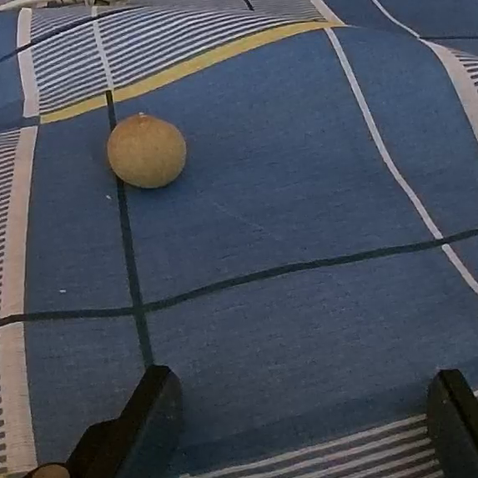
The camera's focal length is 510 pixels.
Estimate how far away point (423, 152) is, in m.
0.189
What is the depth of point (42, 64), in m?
0.207
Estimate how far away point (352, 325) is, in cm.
13.7
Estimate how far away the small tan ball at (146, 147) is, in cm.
16.5
